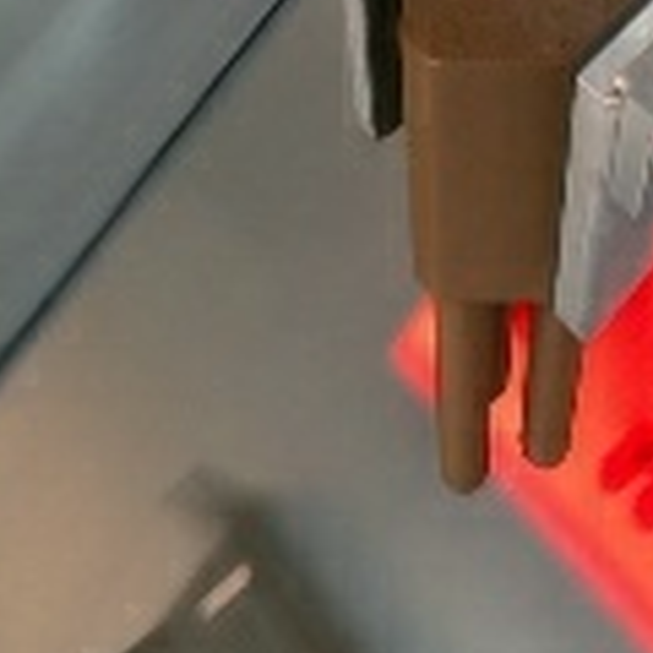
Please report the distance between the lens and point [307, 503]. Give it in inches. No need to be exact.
19 in

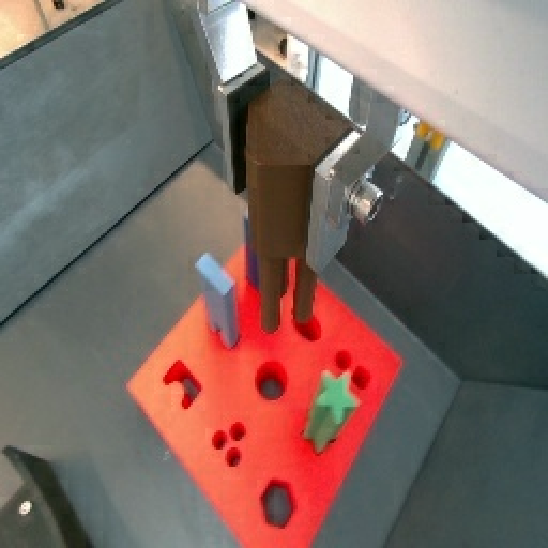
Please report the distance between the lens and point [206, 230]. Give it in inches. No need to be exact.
21 in

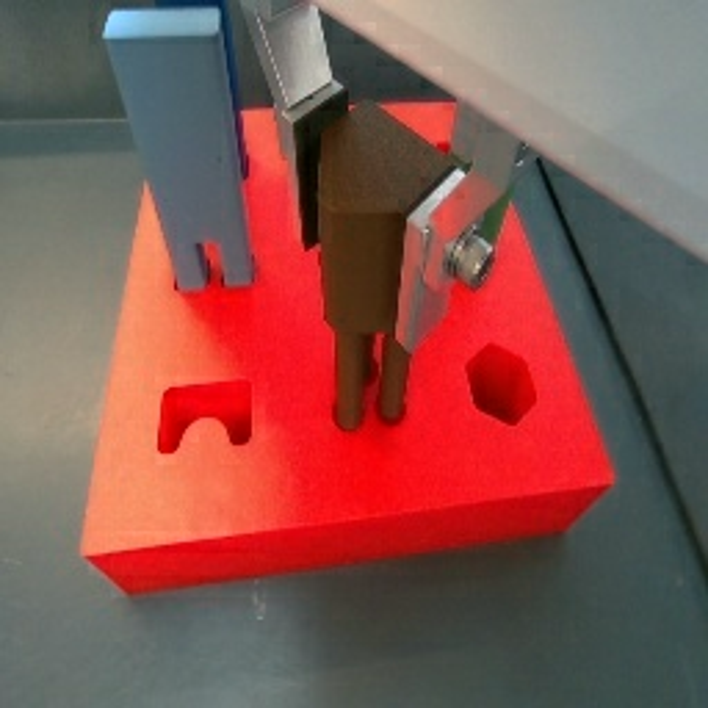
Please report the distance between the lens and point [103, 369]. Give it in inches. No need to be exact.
10 in

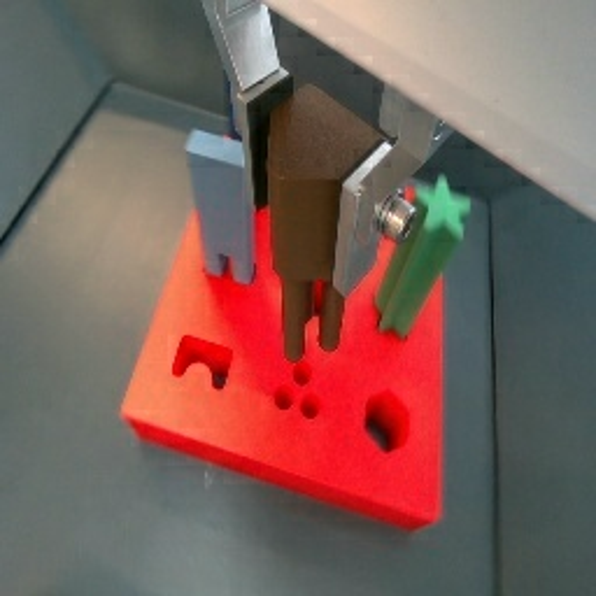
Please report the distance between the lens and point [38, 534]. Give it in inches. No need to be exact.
10 in

